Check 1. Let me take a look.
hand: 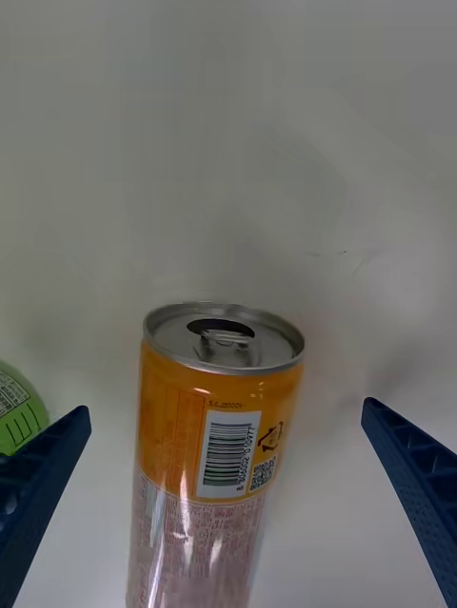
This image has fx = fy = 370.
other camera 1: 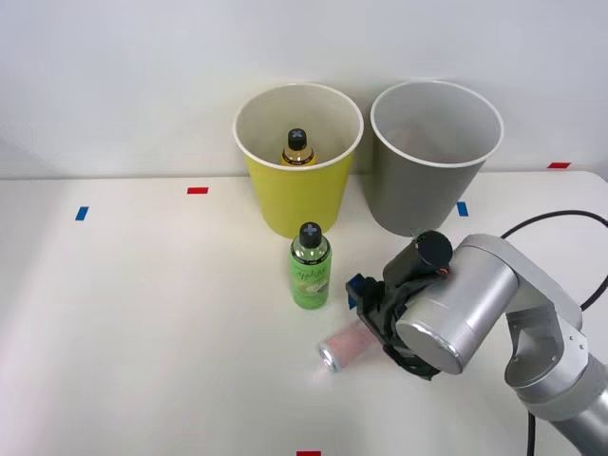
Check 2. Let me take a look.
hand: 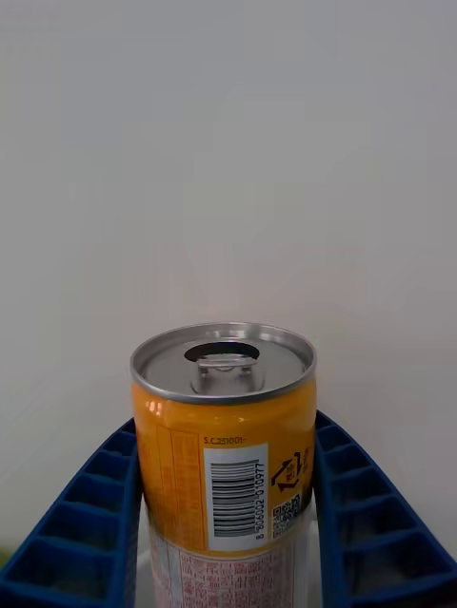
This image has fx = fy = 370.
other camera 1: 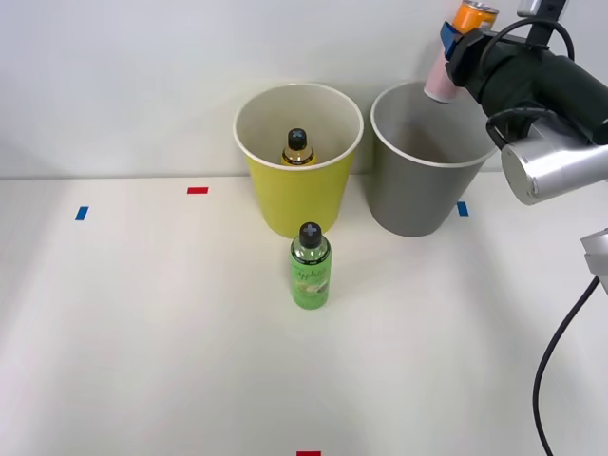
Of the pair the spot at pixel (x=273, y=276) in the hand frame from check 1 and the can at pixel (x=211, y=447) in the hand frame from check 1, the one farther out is the spot at pixel (x=273, y=276) in the hand frame from check 1.
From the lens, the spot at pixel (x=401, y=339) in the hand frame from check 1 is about 13 centimetres away.
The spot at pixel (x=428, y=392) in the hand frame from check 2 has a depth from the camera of 21 centimetres.
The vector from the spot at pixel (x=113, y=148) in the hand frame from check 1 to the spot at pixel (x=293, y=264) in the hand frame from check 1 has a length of 8 centimetres.
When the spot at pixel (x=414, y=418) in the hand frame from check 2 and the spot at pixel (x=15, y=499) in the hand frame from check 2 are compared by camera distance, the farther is the spot at pixel (x=15, y=499) in the hand frame from check 2.
